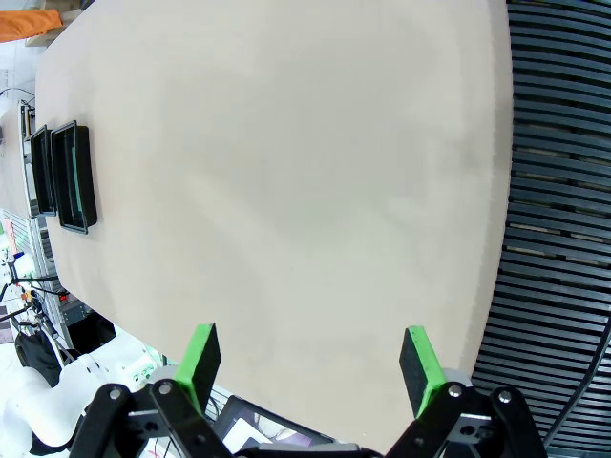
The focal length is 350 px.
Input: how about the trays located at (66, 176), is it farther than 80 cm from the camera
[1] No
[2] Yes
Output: 1
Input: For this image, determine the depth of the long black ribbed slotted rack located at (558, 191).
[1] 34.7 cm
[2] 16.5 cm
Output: 2
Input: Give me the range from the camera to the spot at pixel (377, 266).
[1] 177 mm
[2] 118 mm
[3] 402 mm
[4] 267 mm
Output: 4
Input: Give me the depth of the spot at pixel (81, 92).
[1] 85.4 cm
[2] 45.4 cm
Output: 2
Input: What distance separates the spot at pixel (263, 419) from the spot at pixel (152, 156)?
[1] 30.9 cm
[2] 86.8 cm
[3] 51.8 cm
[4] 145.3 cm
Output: 3
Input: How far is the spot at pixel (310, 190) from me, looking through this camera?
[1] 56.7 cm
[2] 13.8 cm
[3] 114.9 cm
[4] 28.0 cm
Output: 4
